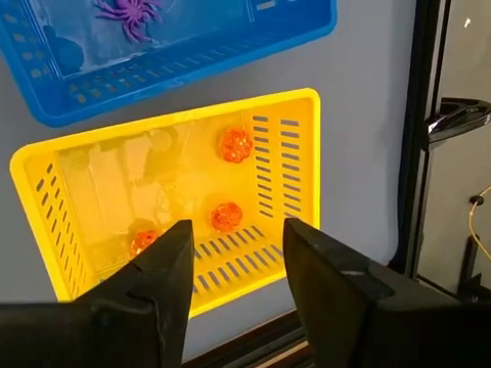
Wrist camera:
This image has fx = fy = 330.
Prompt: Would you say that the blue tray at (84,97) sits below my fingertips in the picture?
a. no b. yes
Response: a

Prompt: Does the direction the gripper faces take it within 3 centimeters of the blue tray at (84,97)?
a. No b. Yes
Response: a

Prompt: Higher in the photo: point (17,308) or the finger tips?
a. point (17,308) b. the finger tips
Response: b

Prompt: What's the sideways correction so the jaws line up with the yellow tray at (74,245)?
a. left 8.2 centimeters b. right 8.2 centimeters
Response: a

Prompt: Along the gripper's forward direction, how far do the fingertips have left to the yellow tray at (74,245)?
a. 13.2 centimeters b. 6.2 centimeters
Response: b

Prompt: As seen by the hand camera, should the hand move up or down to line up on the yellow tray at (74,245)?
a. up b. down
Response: b

